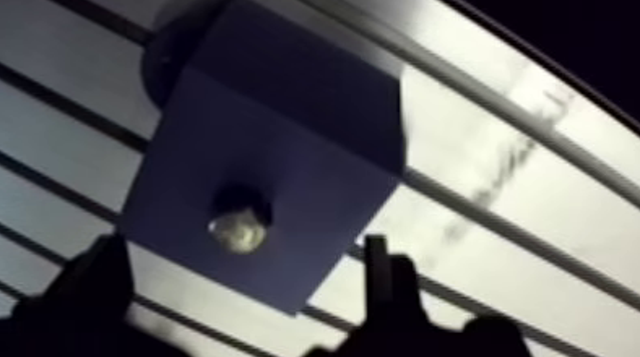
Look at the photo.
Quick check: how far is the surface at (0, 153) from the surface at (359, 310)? 20.7 centimetres
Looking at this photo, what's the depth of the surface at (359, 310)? 32.3 centimetres
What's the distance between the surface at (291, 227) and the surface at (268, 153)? 2.9 centimetres
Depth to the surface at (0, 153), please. 29.4 centimetres
